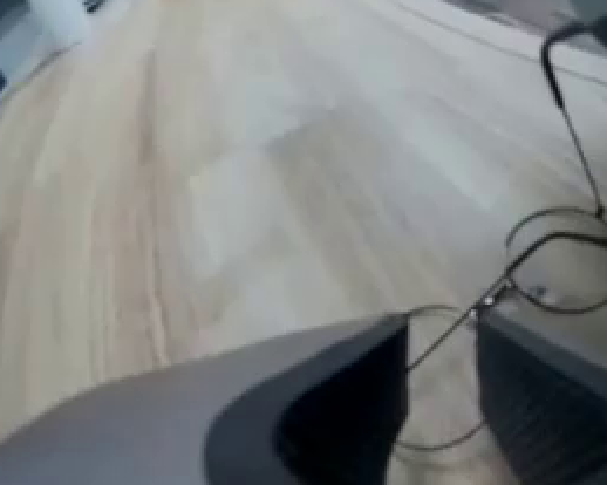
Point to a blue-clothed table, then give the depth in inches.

No blue-clothed table in this image.

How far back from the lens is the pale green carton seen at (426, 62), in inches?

Not in the image.

